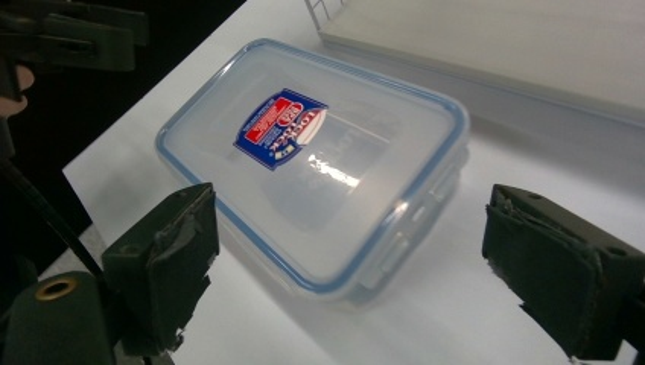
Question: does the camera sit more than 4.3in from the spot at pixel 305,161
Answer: yes

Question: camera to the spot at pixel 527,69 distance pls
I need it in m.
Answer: 0.223m

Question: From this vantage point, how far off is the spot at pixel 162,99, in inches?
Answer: 15.5in

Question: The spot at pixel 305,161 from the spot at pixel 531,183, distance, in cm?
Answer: 14.0cm

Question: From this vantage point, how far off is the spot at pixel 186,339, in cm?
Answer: 23.0cm

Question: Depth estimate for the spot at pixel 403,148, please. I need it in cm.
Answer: 16.2cm

